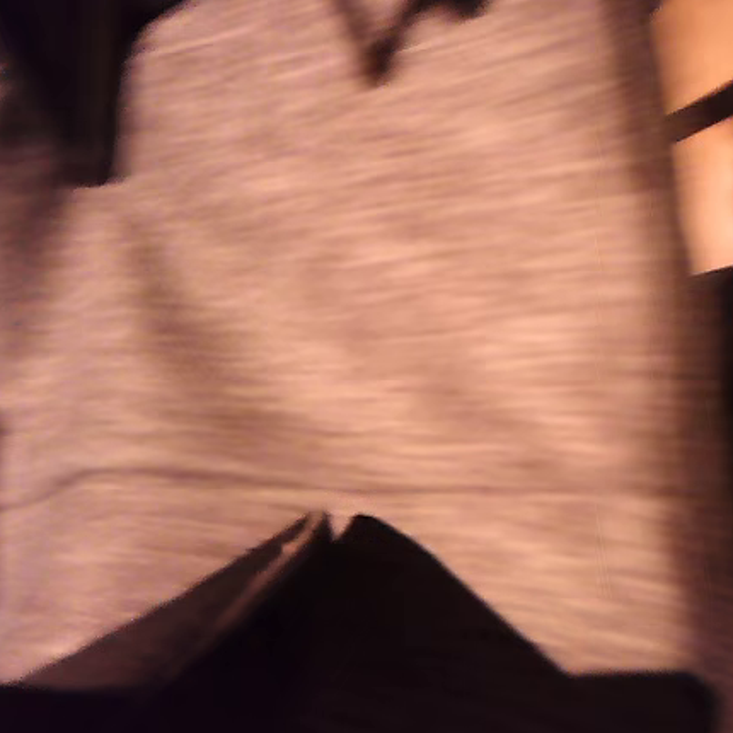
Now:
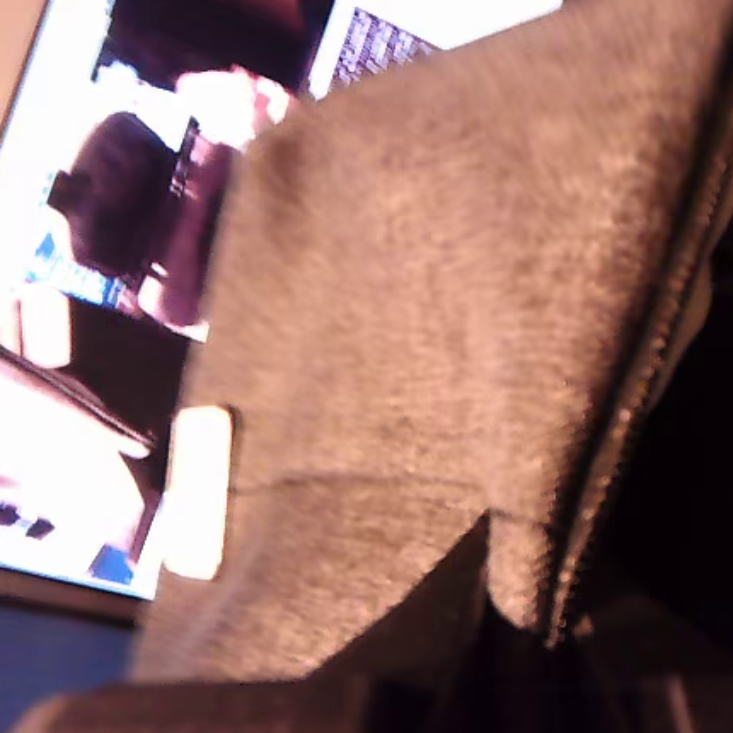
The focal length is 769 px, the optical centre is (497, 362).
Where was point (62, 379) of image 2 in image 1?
out of view
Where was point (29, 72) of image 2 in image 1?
out of view
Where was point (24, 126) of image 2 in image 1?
out of view
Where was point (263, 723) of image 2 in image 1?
on the gripper
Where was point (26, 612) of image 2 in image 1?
out of view
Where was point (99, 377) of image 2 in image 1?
out of view
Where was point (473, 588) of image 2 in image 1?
on the gripper
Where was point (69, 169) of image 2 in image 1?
out of view
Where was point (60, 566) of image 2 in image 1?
out of view
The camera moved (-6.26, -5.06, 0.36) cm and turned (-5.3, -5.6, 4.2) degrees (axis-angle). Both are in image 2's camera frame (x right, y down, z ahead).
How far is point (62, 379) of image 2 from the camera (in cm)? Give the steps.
Match in image 1: out of view, so can't triangulate
Estimated depth ~ 50.0 cm
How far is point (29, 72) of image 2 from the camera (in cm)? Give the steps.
Match in image 1: out of view, so can't triangulate
Estimated depth ~ 47.6 cm
